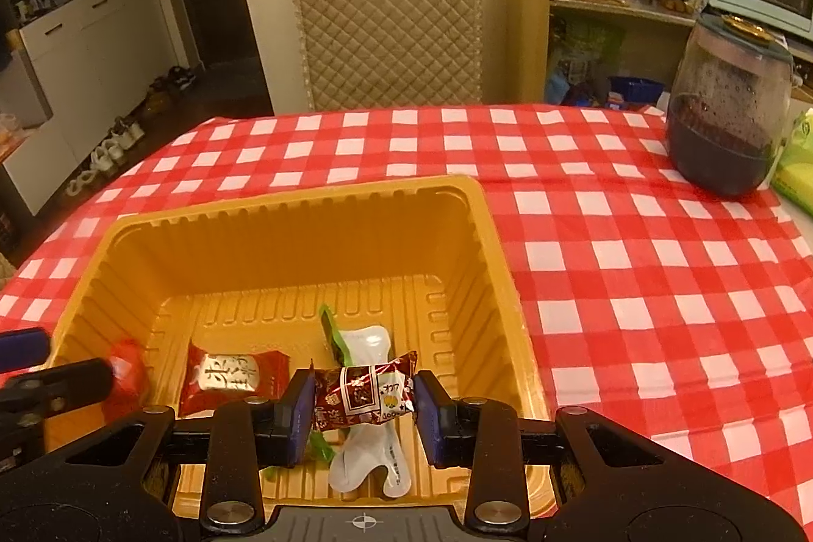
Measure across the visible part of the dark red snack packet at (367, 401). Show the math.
Real span ~ 1.9 cm
Edges: (361, 366), (372, 423)
Span in pixels = sqrt((372 - 361)**2 + (423 - 366)**2) = 58 px
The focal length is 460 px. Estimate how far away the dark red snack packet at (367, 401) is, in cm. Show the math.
Depth = focal length * real span / span in pixels = 460 * 1.9 / 58 = 15.1 cm
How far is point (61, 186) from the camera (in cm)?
187.3
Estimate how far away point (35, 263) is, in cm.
40.2
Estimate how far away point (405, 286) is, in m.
0.32
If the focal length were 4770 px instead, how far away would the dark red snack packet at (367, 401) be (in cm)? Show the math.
Depth = focal length * real span / span in pixels = 4770 * 1.9 / 58 = 156.3 cm
